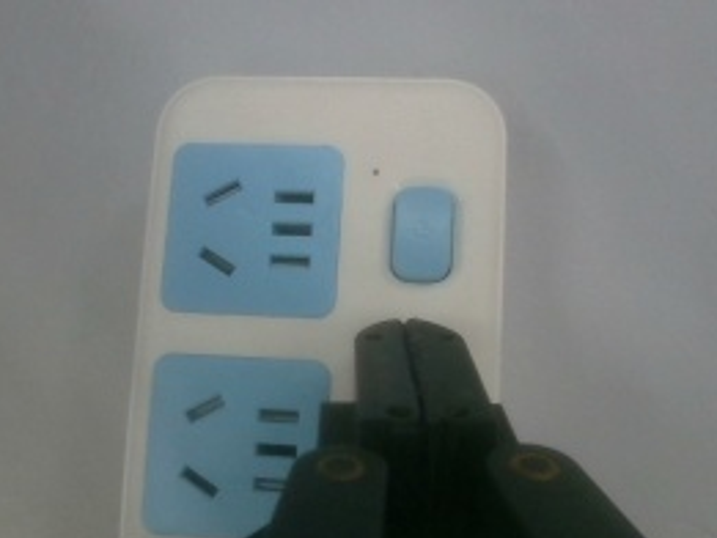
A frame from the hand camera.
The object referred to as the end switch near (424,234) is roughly 1.8 centimeters long.
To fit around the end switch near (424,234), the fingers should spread 1.2 centimeters.
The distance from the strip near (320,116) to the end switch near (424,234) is 3.2 centimeters.
